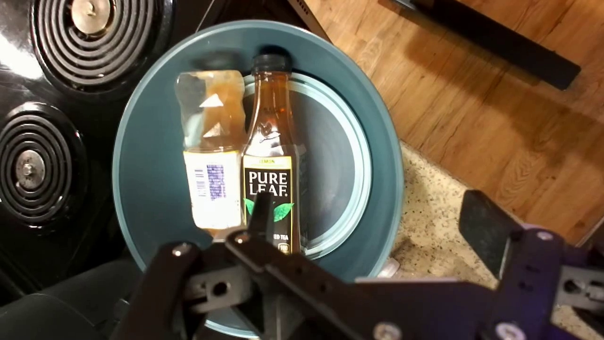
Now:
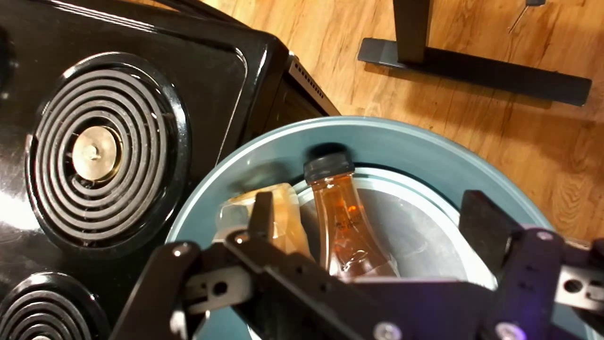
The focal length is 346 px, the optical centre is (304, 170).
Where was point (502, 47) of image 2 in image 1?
[515, 13]
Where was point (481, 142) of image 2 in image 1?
[462, 102]
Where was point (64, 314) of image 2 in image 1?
[52, 137]
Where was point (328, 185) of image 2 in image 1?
[266, 78]
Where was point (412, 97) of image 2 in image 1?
[414, 43]
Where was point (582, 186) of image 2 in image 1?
[535, 164]
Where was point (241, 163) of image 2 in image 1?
[202, 43]
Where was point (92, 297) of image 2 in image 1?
[77, 134]
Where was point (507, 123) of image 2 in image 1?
[492, 90]
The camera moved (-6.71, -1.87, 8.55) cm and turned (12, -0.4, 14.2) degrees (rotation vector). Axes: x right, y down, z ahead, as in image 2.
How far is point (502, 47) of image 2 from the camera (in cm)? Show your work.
In image 1: (515, 13)
Lens distortion: small
Corrected for the turn = (515, 13) rotated by (-12, 0.4, -14.2) degrees = (468, 51)
Shift in x = 468 − 502 = -34 px
Pixels from centre = 468 − 304 = 164 px
Depth = (focal length × move right − pixels from centre × move ahead) / shift = (346 × (-6.71) − 164 × 8.55) / (-34) = (-2321.66 − 1402.2) / (-34) = -3723.86 / (-34) = 109.5 cm
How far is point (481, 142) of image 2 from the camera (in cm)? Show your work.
In image 1: (462, 102)
Lens distortion: small
Corrected for the turn = (462, 102) rotated by (-12, 0.4, -14.2) degrees = (448, 139)
Shift in x = 448 − 481 = -33 px
Pixels from centre = 448 − 304 = 144 px
Depth = (focal length × move right − pixels from centre × move ahead) / shift = (346 × (-6.71) − 144 × 8.55) / (-33) = (-2321.66 − 1231.2) / (-33) = -3552.86 / (-33) = 107.7 cm
